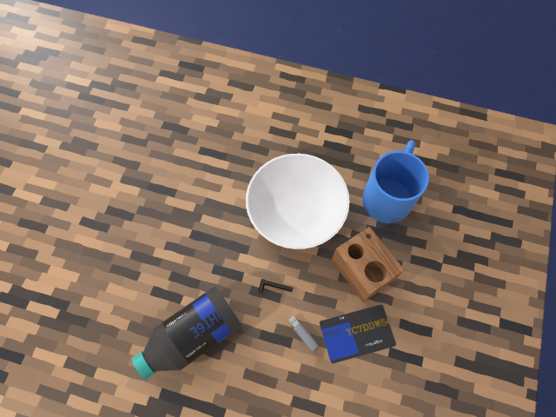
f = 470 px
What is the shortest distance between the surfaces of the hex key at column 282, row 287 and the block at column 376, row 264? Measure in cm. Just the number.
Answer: 6.4
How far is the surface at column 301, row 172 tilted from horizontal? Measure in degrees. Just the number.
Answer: 40
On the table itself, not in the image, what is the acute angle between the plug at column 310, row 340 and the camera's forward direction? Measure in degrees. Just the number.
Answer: 38
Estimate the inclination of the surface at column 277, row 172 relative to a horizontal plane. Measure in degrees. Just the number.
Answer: 46
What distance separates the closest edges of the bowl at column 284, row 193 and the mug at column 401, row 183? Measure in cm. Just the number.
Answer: 2.5
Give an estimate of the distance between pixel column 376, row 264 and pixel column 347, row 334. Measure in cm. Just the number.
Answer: 9.6
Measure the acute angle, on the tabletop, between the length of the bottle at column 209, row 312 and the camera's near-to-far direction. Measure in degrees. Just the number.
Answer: 54
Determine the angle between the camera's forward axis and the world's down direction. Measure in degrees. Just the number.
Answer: 22
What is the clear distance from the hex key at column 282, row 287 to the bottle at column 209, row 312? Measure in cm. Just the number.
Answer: 4.2
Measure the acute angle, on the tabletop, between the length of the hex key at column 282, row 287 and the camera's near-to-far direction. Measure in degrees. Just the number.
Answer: 75
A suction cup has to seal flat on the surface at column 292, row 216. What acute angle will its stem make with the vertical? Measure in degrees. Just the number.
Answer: 0
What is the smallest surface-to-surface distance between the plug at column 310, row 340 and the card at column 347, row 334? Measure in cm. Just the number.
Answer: 1.0
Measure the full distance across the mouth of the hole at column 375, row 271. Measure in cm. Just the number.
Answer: 2.7
